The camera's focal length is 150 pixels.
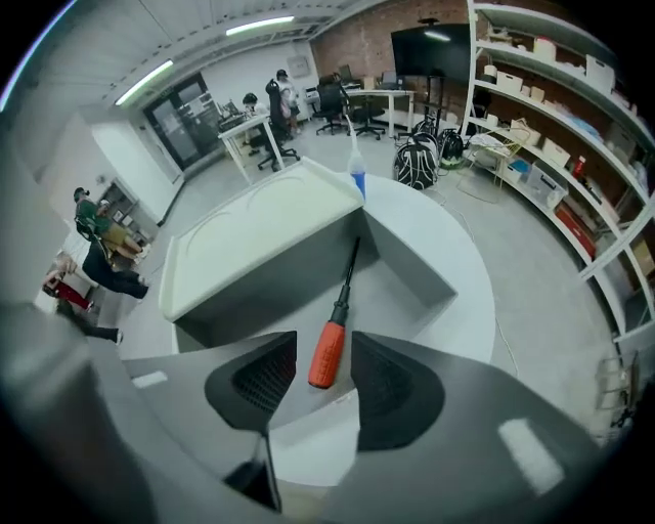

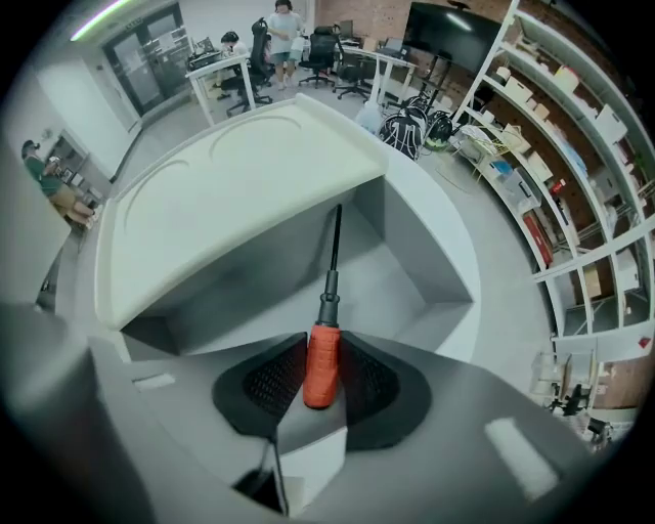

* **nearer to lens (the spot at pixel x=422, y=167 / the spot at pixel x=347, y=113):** the spot at pixel x=422, y=167
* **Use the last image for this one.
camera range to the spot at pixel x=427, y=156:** 50.2 in
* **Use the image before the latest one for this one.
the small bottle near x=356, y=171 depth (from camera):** 8.9 in
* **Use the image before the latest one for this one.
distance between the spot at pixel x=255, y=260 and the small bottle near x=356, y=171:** 7.9 in
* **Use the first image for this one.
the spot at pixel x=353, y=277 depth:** 7.4 in
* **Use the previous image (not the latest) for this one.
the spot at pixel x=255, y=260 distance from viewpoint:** 5.7 in
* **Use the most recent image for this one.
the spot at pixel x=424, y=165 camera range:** 48.1 in
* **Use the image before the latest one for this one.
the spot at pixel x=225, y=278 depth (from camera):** 5.4 in
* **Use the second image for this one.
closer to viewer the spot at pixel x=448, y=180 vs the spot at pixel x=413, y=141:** the spot at pixel x=413, y=141
